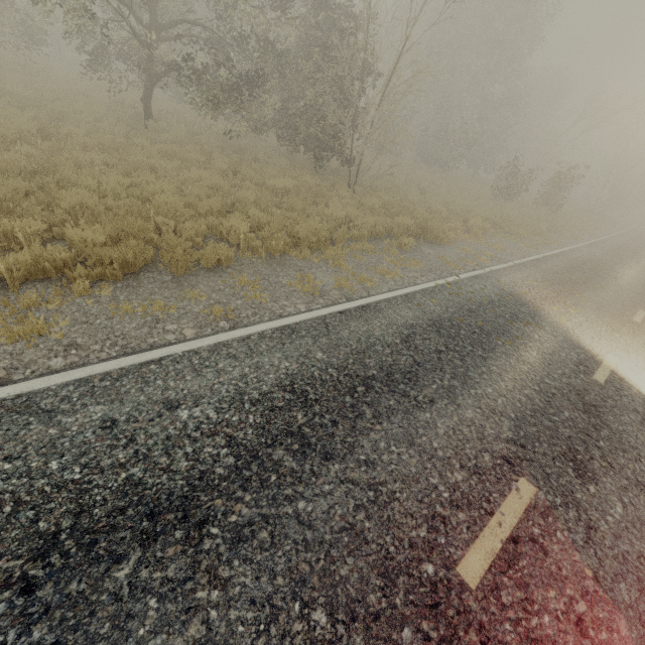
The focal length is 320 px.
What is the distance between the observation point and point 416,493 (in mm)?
3139

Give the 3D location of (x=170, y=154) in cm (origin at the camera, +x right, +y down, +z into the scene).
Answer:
(-538, -595, 1144)

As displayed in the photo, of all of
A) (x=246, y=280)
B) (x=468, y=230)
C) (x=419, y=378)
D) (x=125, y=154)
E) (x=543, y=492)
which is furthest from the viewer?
(x=468, y=230)

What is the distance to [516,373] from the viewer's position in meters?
5.30

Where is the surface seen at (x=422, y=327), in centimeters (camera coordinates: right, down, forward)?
(183, 8, 588)

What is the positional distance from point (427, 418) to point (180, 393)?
9.54 ft

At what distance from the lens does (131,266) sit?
5.36 metres

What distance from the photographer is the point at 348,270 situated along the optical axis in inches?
294

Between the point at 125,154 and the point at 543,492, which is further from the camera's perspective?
the point at 125,154

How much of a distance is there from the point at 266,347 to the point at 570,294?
9.53m

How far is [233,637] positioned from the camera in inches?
80.1

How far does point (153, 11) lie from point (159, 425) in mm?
16346

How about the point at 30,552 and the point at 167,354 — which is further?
the point at 167,354

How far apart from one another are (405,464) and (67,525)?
2.91m

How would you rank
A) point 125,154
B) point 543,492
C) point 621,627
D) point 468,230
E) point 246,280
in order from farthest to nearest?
point 468,230 > point 125,154 > point 246,280 > point 543,492 > point 621,627

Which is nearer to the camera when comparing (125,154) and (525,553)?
(525,553)

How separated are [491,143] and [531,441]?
110 ft

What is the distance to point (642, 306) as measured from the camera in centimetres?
1014

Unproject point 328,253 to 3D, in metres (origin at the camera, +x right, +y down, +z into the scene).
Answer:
(0.13, -1.66, 7.77)

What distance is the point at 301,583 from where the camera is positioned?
2.35m

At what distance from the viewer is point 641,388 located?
5.91 m

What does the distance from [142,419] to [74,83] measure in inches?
972
